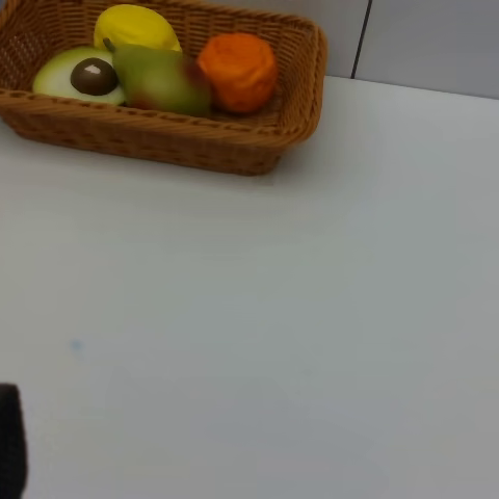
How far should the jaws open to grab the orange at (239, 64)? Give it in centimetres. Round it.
~6 cm

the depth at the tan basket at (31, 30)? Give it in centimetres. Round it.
~59 cm

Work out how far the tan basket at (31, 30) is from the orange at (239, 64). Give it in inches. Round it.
~8 in

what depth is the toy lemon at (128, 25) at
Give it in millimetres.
~561 mm

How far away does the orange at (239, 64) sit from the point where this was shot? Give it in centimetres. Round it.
~55 cm

